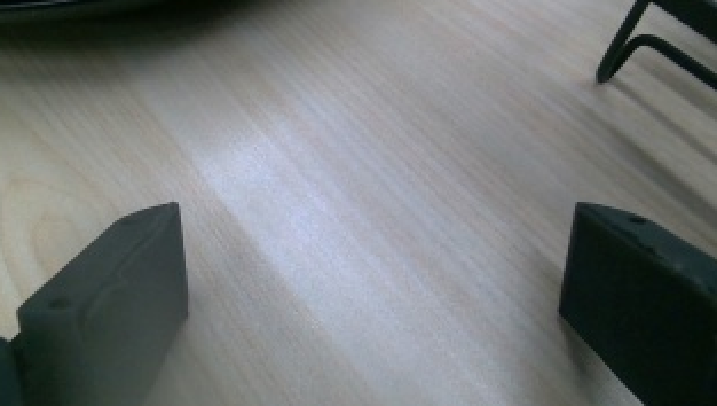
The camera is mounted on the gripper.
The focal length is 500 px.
Point (344, 361) is at a depth of 9.6 centimetres.
Point (221, 138) is at a depth of 12.1 centimetres.
Point (408, 356) is at a depth of 9.7 centimetres.
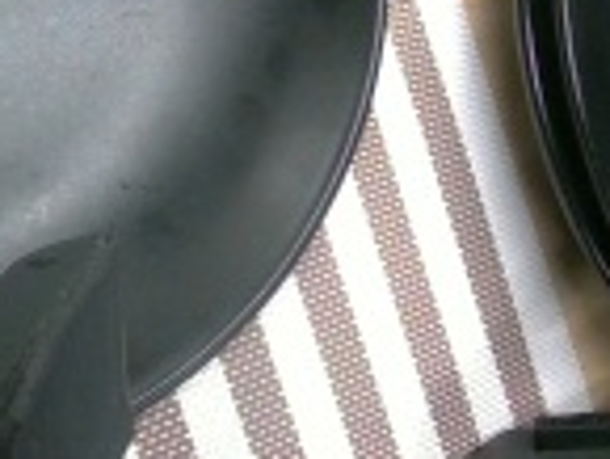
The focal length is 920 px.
Point (557, 52) is at a depth of 20.1 centimetres.
Point (469, 124) is at a depth of 23.0 centimetres.
Point (469, 364) is at a depth of 22.0 centimetres.
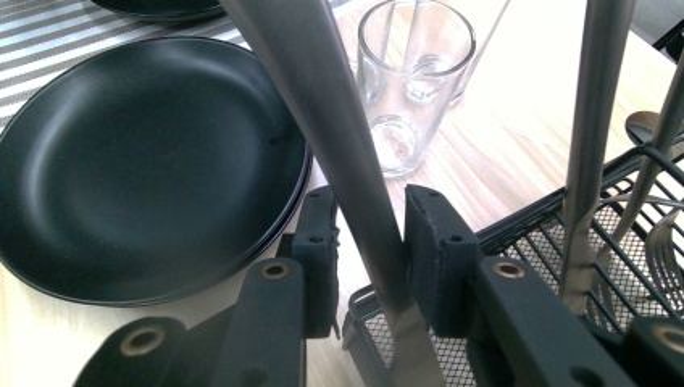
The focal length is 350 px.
Point (176, 216) is at a depth of 23.3 centimetres.
Point (578, 141) is at a depth of 9.7 centimetres.
Point (602, 92) is at a depth of 9.0 centimetres.
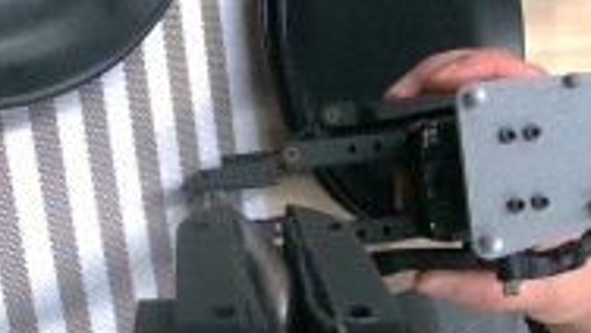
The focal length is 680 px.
Point (306, 120) is at a depth of 31.2 centimetres.
Point (344, 45) is at a depth of 36.1 centimetres.
Point (507, 164) is at a depth of 22.1 centimetres.
